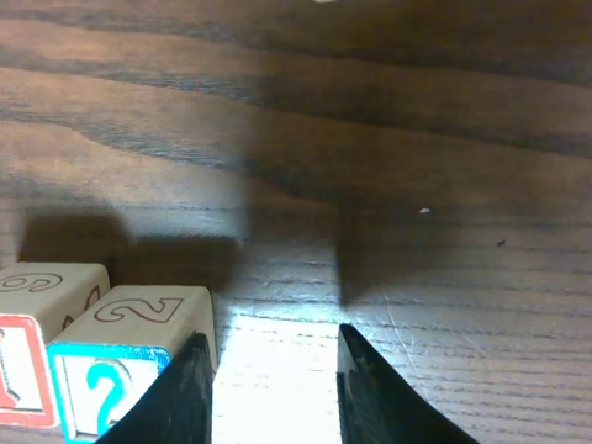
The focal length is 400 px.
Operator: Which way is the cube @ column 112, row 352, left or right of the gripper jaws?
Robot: Left
